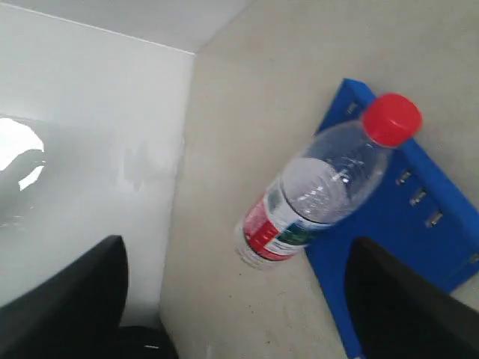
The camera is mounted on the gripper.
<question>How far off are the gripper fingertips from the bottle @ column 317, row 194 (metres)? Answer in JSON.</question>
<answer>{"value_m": 0.168}</answer>
